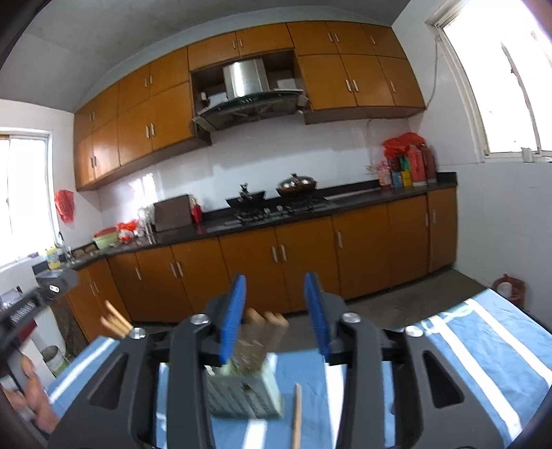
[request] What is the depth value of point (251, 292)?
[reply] Looks like 1.48 m.
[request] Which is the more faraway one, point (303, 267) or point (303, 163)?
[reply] Point (303, 163) is further away.
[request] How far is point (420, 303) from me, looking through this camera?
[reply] Roughly 1.21 m from the viewpoint.
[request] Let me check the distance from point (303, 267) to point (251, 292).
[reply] They're about 0.41 m apart.
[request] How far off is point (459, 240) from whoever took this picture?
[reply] About 1.36 m.
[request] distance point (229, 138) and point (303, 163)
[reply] It comes to 0.73 m.
